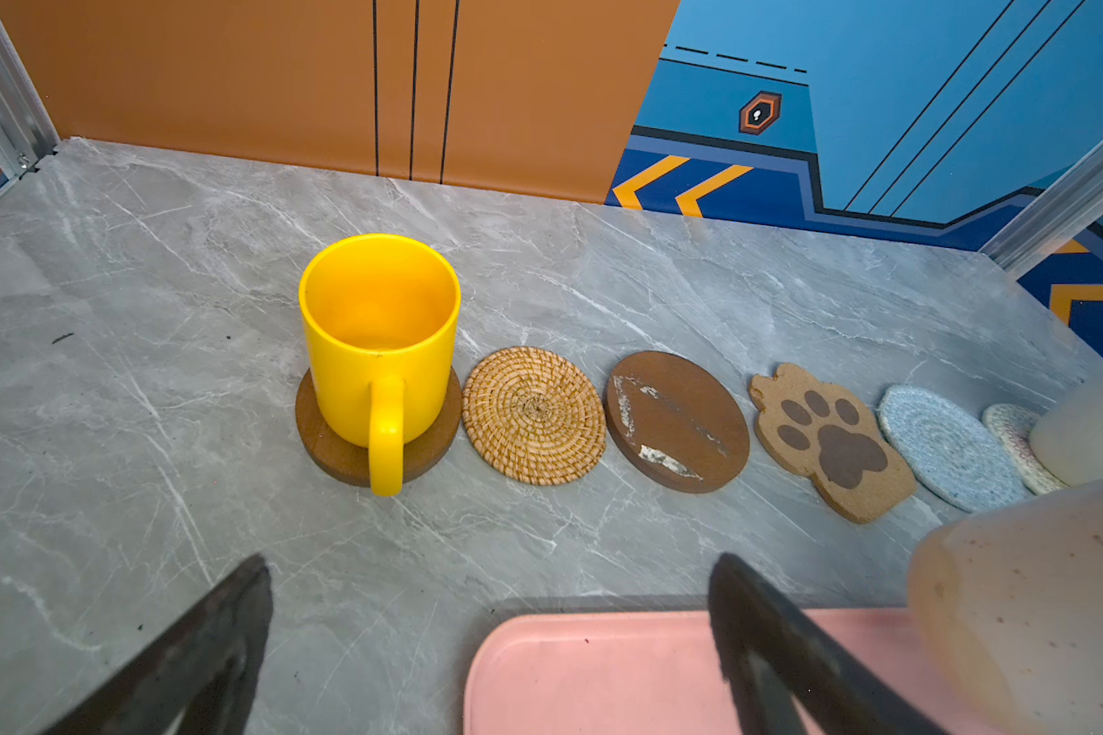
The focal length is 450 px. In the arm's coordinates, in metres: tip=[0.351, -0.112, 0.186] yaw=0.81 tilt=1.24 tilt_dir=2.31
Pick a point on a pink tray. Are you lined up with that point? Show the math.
Pink tray: pixel (617, 672)
Going straight down, the gripper lands at: (418, 702)
Error right in the picture ≈ 0.101 m
Error up in the picture ≈ 0.011 m
Picture right, in the arm's axes = (cos(yaw), sin(yaw)) = (cos(0.81), sin(0.81)) = (0.689, 0.724)
Picture up, in the arm's axes = (-sin(yaw), cos(yaw)) = (-0.724, 0.689)
Move = error right × picture right + error up × picture up = 0.101 × (0.689, 0.724) + 0.011 × (-0.724, 0.689) = (0.062, 0.081) m
Goal = tip + move = (0.351, -0.112) + (0.062, 0.081) = (0.413, -0.031) m
Distance to move = √(0.062² + 0.081²) = 0.102 m
Lined up (within 0.02 m)? 0.102 ≥ 0.02, so no
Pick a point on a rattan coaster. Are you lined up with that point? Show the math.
Rattan coaster: pixel (532, 406)
Going straight down, the gripper lands at: (418, 702)
Error right in the picture ≈ 0.065 m
Error up in the picture ≈ 0.158 m
Picture right, in the arm's axes = (cos(yaw), sin(yaw)) = (cos(0.81), sin(0.81)) = (0.689, 0.724)
Picture up, in the arm's axes = (-sin(yaw), cos(yaw)) = (-0.724, 0.689)
Move = error right × picture right + error up × picture up = 0.065 × (0.689, 0.724) + 0.158 × (-0.724, 0.689) = (-0.070, 0.156) m
Goal = tip + move = (0.351, -0.112) + (-0.070, 0.156) = (0.281, 0.044) m
Distance to move = √((-0.070)² + 0.156²) = 0.171 m
Lined up (within 0.02 m)? 0.171 ≥ 0.02, so no
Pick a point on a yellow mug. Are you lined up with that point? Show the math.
Yellow mug: pixel (380, 297)
Going straight down, the gripper lands at: (418, 702)
Error right in the picture ≈ -0.047 m
Error up in the picture ≈ 0.177 m
Picture right, in the arm's axes = (cos(yaw), sin(yaw)) = (cos(0.81), sin(0.81)) = (0.689, 0.724)
Picture up, in the arm's axes = (-sin(yaw), cos(yaw)) = (-0.724, 0.689)
Move = error right × picture right + error up × picture up = -0.047 × (0.689, 0.724) + 0.177 × (-0.724, 0.689) = (-0.161, 0.088) m
Goal = tip + move = (0.351, -0.112) + (-0.161, 0.088) = (0.190, -0.024) m
Distance to move = √((-0.161)² + 0.088²) = 0.183 m
Lined up (within 0.02 m)? 0.183 ≥ 0.02, so no
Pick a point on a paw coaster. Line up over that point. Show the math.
Paw coaster: pixel (818, 431)
Going straight down, the gripper lands at: (418, 702)
Error right in the picture ≈ 0.297 m
Error up in the picture ≈ 0.157 m
Picture right, in the arm's axes = (cos(yaw), sin(yaw)) = (cos(0.81), sin(0.81)) = (0.689, 0.724)
Picture up, in the arm's axes = (-sin(yaw), cos(yaw)) = (-0.724, 0.689)
Move = error right × picture right + error up × picture up = 0.297 × (0.689, 0.724) + 0.157 × (-0.724, 0.689) = (0.091, 0.323) m
Goal = tip + move = (0.351, -0.112) + (0.091, 0.323) = (0.442, 0.211) m
Distance to move = √(0.091² + 0.323²) = 0.336 m
Lined up before the move (within 0.02 m)? 0.336 ≥ 0.02, so no
